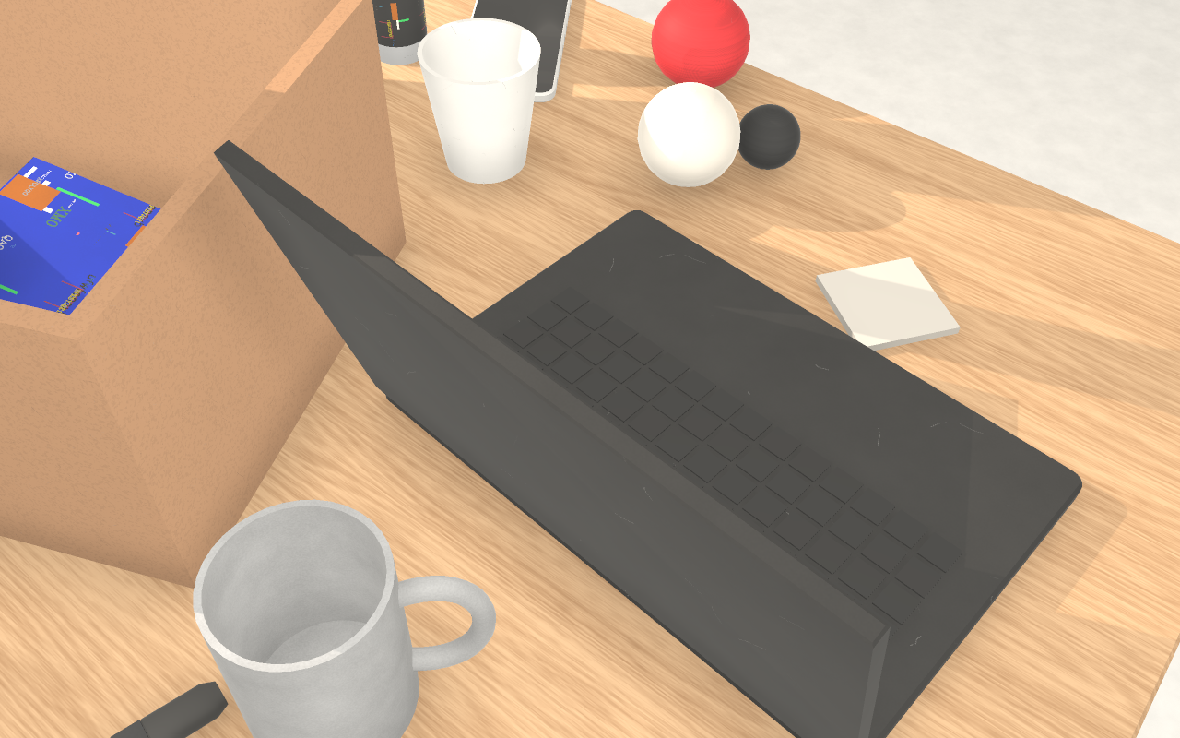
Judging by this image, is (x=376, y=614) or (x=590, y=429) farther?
(x=376, y=614)

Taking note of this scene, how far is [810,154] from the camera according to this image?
2.473ft

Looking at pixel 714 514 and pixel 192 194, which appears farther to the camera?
pixel 192 194

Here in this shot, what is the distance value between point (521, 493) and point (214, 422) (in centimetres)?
14.4

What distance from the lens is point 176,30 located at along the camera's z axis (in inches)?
23.63

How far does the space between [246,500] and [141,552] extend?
0.193ft

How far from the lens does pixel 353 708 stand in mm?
422

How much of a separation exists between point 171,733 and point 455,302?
28.9 cm

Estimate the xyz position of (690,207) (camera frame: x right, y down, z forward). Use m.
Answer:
(0.066, -0.106, 0.713)

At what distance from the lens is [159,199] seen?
2.310 ft

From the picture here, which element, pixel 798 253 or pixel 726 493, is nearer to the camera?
pixel 726 493

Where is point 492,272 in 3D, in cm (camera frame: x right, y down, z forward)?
(-6.0, -5.9, 66.7)

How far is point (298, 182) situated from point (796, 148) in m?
0.345

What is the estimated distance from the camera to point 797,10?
260.8 cm

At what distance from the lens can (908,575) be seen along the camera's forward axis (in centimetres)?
51.3

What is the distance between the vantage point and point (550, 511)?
0.491 m

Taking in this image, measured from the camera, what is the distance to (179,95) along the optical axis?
24.97 inches
